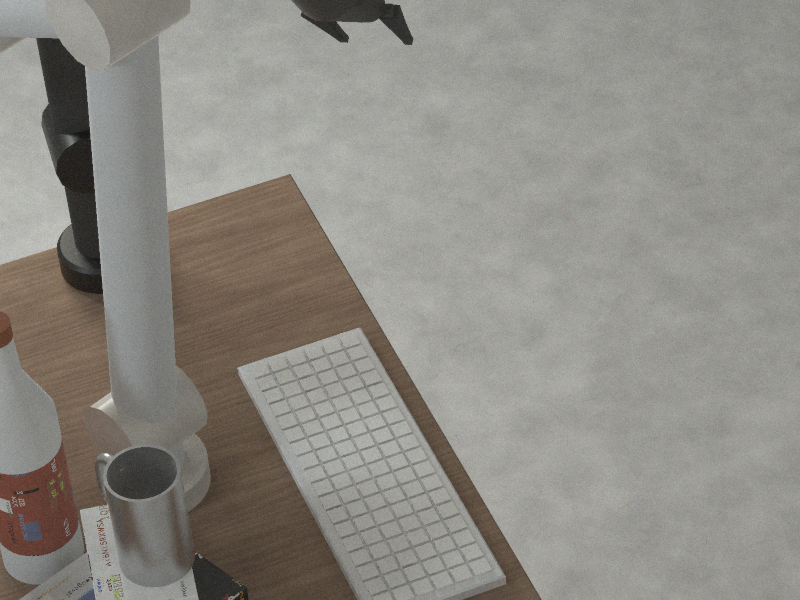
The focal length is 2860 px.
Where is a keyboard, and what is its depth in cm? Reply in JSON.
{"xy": [369, 473], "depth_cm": 269.5}
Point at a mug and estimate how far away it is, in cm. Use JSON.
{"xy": [147, 513], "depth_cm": 238.1}
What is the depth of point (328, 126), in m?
4.033
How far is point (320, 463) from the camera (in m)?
2.708
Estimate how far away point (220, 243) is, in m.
2.959
